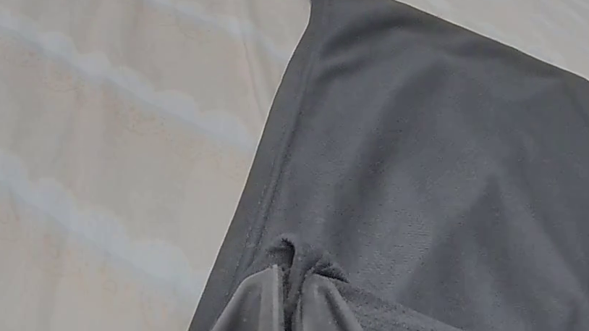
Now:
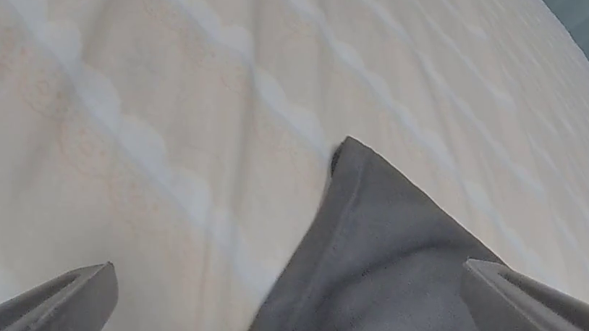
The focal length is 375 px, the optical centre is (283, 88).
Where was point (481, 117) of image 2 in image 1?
out of view
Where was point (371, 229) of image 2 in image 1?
[346, 15]
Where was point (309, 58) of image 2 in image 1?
out of view
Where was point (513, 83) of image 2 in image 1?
out of view
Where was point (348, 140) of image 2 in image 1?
out of view
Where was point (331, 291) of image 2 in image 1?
[330, 46]
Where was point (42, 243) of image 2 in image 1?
[152, 54]
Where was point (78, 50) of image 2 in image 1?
out of view
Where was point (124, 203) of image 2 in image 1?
[190, 31]
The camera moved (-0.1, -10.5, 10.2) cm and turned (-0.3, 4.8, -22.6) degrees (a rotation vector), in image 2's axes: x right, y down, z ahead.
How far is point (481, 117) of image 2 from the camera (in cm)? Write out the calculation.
In image 1: out of view, so can't triangulate
Depth by eye ≈ 31.7 cm
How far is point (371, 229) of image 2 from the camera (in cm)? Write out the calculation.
In image 1: (346, 15)
Lens distortion: too large to triangulate
Depth by eye ≈ 17.1 cm
